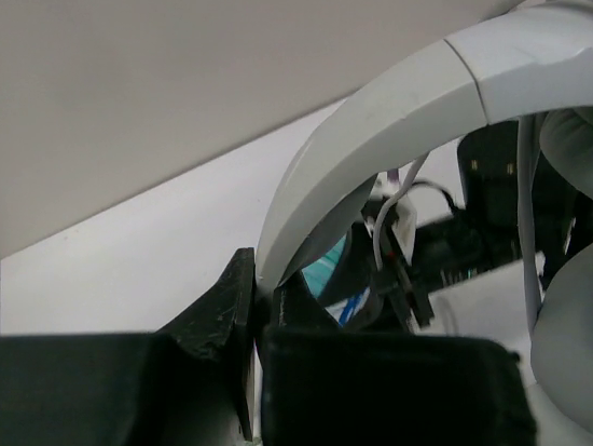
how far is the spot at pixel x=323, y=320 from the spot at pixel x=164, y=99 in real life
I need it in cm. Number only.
68.6
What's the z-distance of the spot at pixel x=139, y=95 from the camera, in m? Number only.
0.672
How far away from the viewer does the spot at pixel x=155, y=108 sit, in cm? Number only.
70.1
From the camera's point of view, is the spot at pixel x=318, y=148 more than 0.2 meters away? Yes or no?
No.
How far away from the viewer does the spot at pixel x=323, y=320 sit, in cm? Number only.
8.8
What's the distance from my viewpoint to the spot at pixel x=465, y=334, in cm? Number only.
56.6
